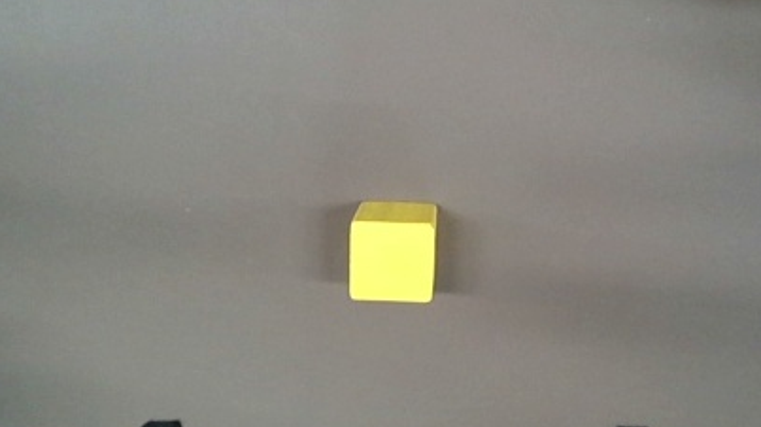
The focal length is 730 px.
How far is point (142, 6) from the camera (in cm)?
45.0
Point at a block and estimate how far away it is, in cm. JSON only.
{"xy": [395, 254], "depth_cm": 43.0}
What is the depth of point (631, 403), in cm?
50.7
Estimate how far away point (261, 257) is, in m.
0.486
